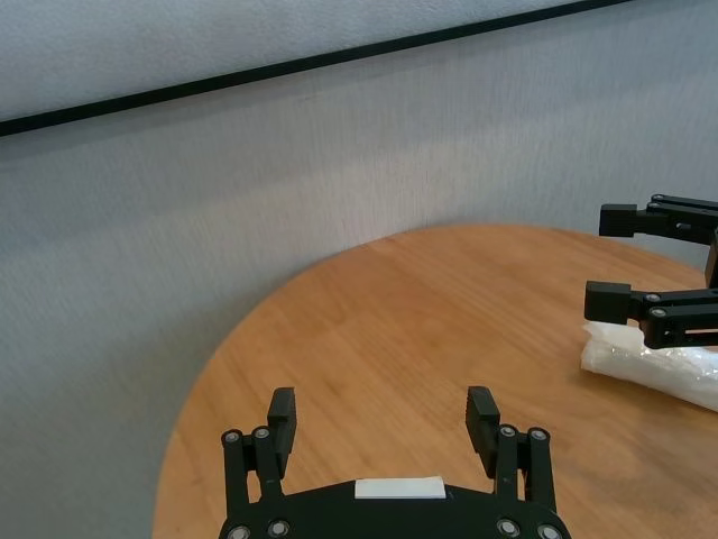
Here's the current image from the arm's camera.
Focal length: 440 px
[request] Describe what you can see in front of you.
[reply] A round wooden table stands against a pale grey wall or partition with a black strip running across it. My black gripper fingers are at the bottom of the view, and another black gripper reaches in from the right. Beneath that one, a whitish, wrinkled plastic-looking bundle lies on the table.
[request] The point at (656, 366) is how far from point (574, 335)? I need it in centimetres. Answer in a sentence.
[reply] That's roughly 8.3 centimetres.
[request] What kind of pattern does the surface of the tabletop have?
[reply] It has a streaky wood grain pattern.
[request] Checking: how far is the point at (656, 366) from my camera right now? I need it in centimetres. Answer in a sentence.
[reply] That's 35.8 centimetres.
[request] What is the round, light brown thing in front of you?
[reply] A wooden table
